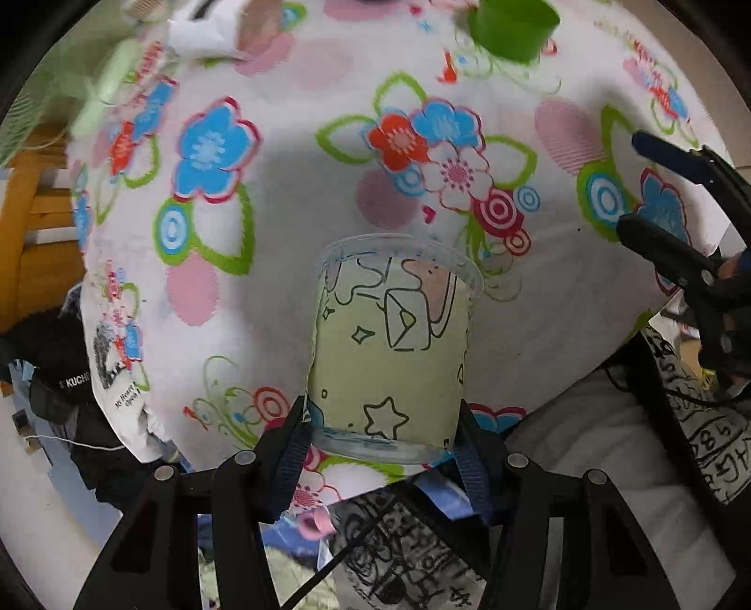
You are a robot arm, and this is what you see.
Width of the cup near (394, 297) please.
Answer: 54 mm
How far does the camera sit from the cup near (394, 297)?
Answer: 92 mm
